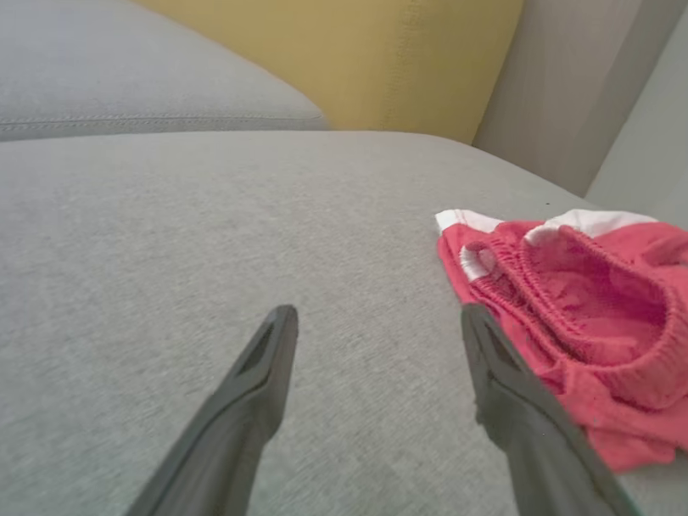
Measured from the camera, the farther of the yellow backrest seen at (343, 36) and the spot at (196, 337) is the yellow backrest seen at (343, 36).
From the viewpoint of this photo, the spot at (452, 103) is 75.1 centimetres away.
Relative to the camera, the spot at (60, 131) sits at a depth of 43.2 centimetres.
